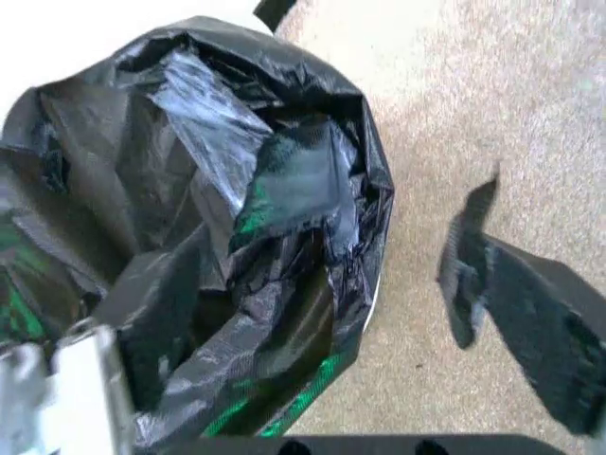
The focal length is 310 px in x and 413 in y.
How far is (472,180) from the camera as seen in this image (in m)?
0.370

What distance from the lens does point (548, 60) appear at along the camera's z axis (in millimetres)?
351

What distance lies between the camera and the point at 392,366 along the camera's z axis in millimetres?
379

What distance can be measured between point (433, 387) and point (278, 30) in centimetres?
52.0

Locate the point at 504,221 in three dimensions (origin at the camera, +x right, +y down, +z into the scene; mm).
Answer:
(232, -8, 345)

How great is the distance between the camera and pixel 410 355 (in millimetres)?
371

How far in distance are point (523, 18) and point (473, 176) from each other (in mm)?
160

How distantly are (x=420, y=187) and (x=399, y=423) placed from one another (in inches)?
8.71

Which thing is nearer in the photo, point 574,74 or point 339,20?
point 574,74

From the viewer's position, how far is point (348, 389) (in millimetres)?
402

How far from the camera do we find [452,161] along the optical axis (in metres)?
0.387

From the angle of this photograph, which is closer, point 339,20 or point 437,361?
point 437,361

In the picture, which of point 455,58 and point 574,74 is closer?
point 574,74

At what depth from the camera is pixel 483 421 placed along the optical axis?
32.2 centimetres

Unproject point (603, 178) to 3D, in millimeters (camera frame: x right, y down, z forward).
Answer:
(308, -40, 308)

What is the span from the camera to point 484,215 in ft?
1.167

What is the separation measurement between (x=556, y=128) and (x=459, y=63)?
128 mm

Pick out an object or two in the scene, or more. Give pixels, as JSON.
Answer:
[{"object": "bag", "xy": [218, 218]}]
